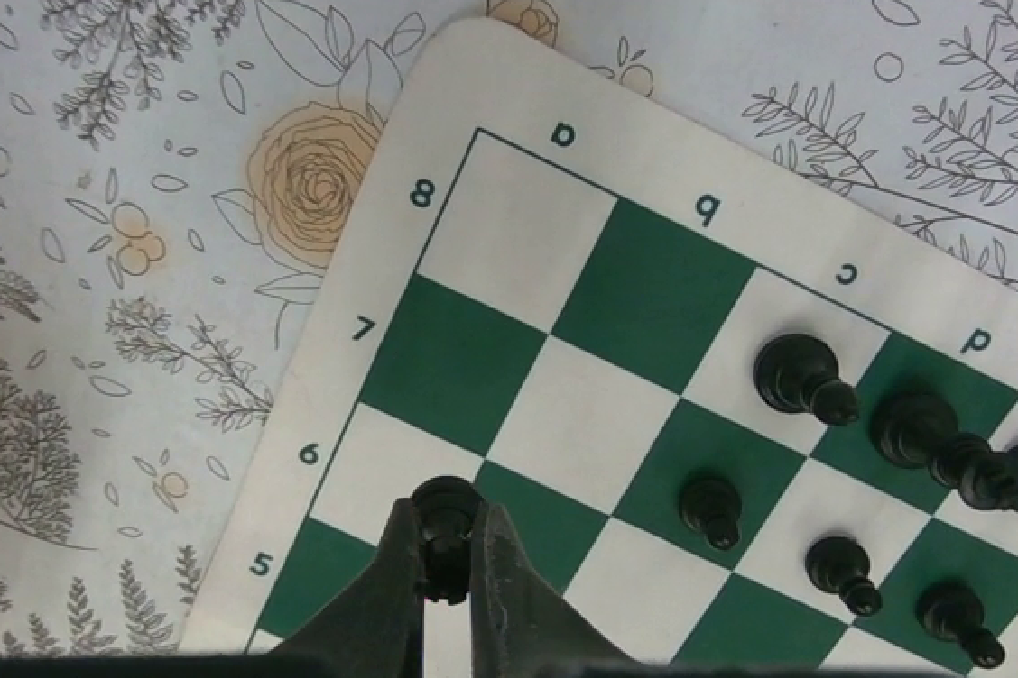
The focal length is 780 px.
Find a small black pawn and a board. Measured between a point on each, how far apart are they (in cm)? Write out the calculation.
Small black pawn: pixel (838, 567), depth: about 19.9 cm
Board: pixel (583, 255), depth: about 18.8 cm
Offset in the image plane: about 10.3 cm
Depth offset = 19.9 - 18.8 = 1.1 cm
Distance = sqrt(offset in the image plane^2 + depth offset^2) = sqrt(10.3^2 + 1.1^2) = 10.4 cm
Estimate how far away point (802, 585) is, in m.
0.210
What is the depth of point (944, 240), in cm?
18.2
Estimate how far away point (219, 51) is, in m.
0.182
